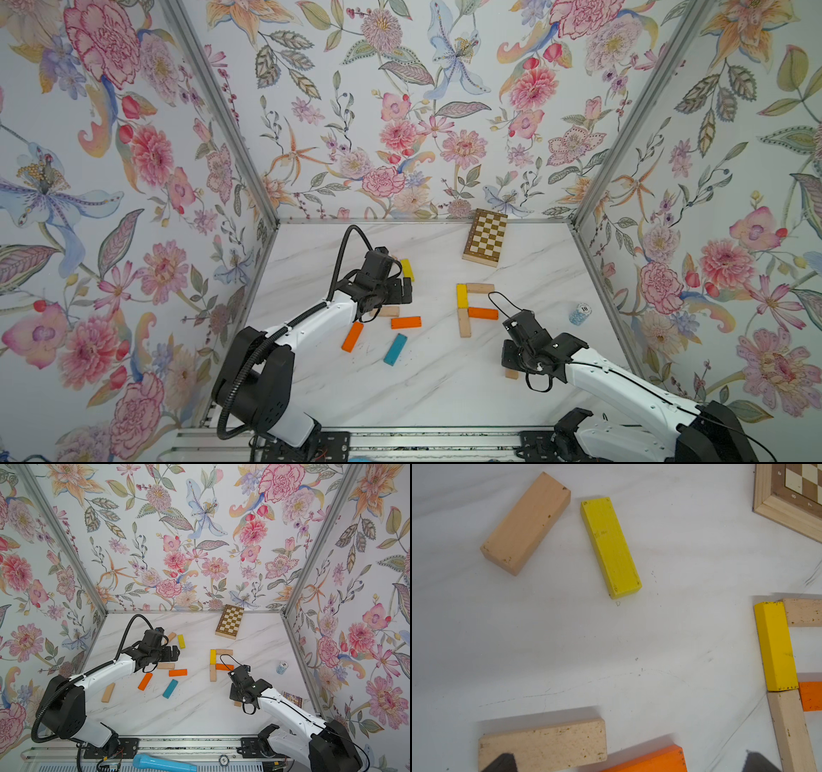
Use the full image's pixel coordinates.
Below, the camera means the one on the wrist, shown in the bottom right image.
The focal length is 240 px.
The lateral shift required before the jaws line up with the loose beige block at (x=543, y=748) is 2.5 inches left.
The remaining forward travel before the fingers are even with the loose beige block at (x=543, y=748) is 2.3 inches.
